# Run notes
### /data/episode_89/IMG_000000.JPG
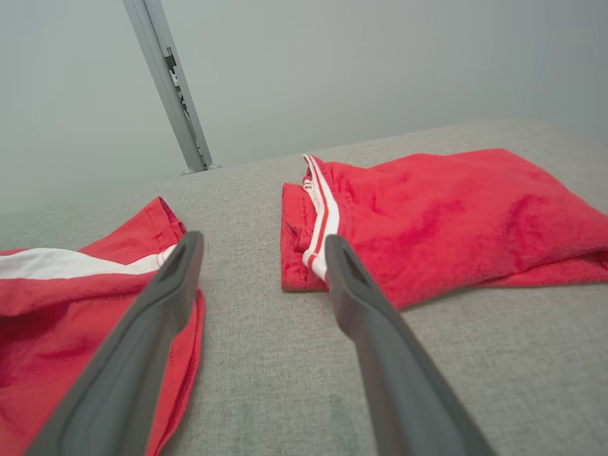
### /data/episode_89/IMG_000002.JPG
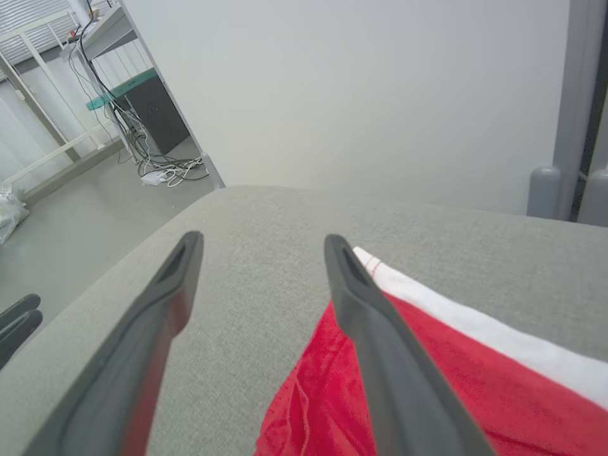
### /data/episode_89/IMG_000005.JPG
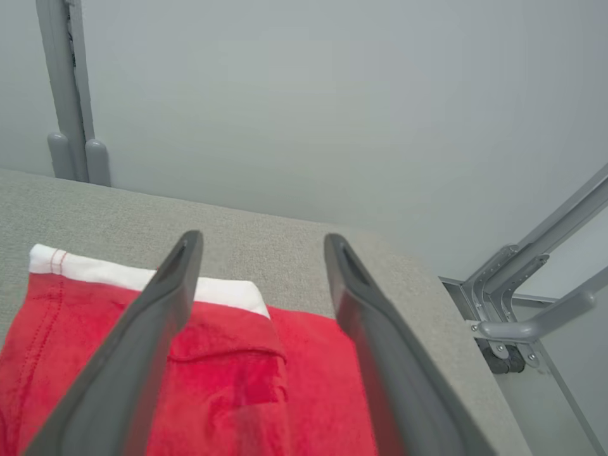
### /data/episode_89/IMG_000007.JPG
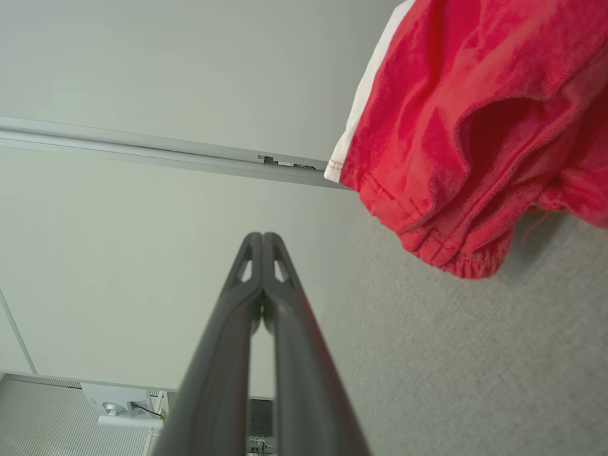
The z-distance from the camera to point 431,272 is 24.4 centimeters.
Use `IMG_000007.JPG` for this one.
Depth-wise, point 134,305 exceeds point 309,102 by 29.6 centimeters.
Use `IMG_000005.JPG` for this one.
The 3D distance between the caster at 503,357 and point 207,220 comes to 77.2 centimeters.
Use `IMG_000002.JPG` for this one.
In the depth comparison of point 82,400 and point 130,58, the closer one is point 82,400.
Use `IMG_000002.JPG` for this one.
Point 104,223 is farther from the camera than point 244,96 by 77.7 centimeters.
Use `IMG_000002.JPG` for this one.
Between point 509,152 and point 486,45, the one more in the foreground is point 486,45.
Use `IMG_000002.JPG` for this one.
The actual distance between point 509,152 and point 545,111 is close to 7.9 centimeters.
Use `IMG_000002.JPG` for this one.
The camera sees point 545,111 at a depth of 47.6 centimeters.
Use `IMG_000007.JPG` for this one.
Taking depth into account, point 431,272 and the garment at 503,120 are 14.3 centimeters apart.
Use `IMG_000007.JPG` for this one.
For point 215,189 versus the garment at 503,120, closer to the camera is the garment at 503,120.
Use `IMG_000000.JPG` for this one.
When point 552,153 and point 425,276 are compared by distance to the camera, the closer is point 425,276.
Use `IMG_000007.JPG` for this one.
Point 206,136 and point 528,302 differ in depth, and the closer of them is point 528,302.
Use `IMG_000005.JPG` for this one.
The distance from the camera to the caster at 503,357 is 76.3 centimeters.
